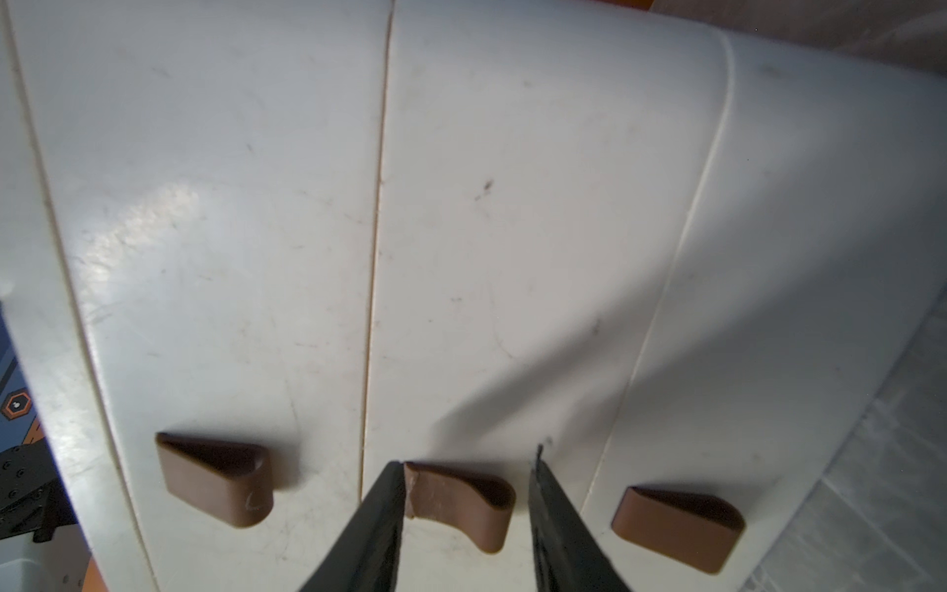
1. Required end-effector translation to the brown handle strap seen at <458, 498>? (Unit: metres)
Left by 0.002 m, down by 0.013 m, forward by 0.004 m.
